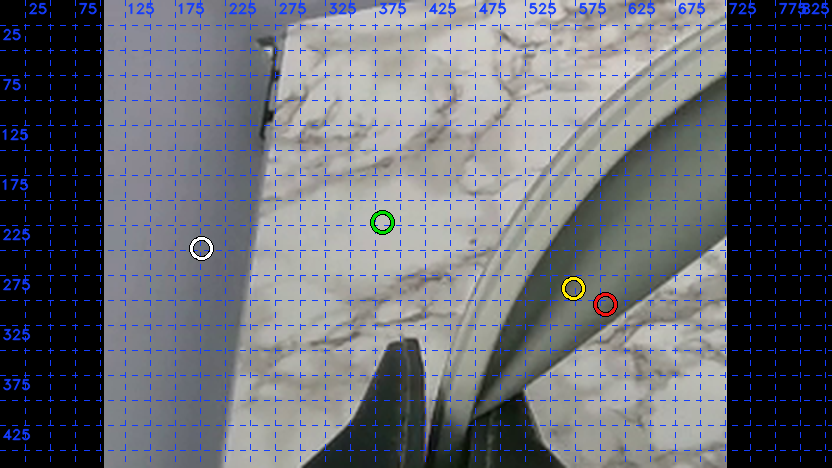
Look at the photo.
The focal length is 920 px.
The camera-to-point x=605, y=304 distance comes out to 12.0 cm.
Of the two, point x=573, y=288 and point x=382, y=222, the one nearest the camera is point x=573, y=288.
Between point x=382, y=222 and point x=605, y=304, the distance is 40.8 cm.
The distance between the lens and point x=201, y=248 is 57.5 cm.
